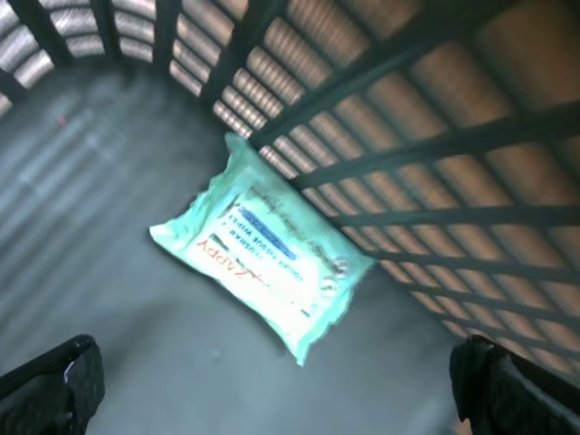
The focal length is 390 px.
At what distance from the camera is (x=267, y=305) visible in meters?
0.229

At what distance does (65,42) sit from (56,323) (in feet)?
0.495

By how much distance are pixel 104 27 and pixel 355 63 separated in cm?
13.4

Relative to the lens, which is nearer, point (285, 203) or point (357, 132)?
point (357, 132)

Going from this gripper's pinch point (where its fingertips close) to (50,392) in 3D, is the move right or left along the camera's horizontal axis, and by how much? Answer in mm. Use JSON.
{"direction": "left", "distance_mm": 44}

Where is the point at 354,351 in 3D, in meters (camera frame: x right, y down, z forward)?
(0.046, 0.095, 0.281)

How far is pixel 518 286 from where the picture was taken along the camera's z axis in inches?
6.94

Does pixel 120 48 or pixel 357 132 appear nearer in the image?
pixel 357 132

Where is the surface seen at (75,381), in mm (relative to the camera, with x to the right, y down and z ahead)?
(-47, 36, 83)

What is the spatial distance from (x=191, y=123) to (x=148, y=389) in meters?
0.165

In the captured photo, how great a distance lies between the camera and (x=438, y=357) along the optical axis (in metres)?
0.300

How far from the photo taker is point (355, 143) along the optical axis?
0.163 metres

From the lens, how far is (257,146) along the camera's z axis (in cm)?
22.6

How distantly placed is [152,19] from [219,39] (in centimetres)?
3.9

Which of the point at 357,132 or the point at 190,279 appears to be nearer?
the point at 357,132

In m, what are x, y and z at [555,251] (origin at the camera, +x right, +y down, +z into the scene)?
(0.093, 0.012, 0.139)

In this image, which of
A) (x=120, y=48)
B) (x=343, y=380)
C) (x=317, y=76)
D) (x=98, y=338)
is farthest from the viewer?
(x=343, y=380)

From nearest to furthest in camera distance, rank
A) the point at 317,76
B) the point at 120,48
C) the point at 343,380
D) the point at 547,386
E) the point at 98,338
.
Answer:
the point at 547,386 < the point at 317,76 < the point at 120,48 < the point at 98,338 < the point at 343,380

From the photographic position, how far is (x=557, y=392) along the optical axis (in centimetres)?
6.7

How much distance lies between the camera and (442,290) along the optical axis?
0.236 m

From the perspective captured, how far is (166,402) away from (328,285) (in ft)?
0.409

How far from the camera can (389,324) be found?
287 millimetres

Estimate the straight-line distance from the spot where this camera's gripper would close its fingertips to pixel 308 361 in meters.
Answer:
0.189

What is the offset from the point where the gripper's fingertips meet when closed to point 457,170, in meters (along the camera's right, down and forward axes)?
(0.060, -0.050, 0.040)

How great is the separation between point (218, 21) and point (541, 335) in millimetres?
214

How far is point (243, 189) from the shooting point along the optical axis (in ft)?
0.732

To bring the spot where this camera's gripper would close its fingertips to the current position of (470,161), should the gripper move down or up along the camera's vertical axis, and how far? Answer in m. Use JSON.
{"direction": "up", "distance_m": 0.052}
